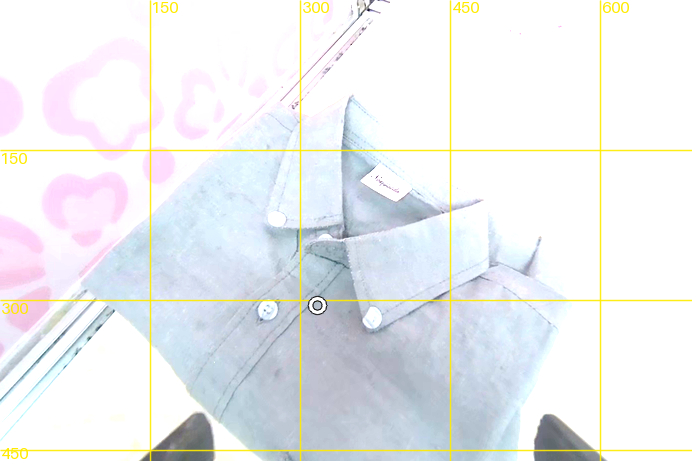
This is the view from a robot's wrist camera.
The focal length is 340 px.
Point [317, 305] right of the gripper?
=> no
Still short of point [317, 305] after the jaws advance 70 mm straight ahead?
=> yes
